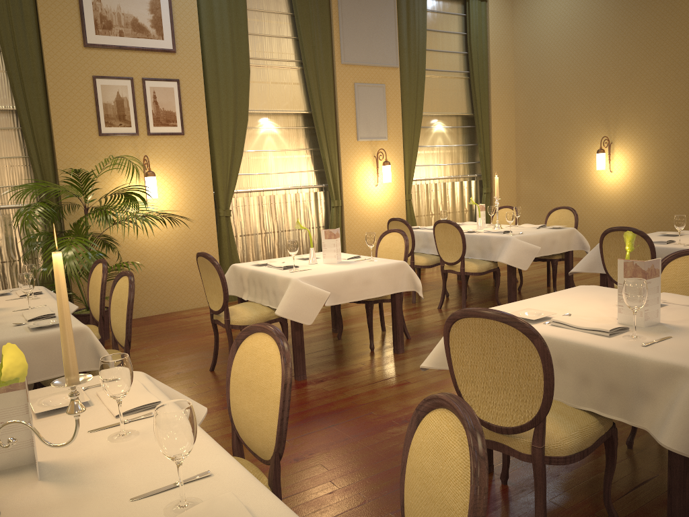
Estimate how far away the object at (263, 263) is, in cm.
491.8
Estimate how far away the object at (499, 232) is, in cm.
632.0
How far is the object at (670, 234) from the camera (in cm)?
526.2
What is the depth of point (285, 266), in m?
4.696
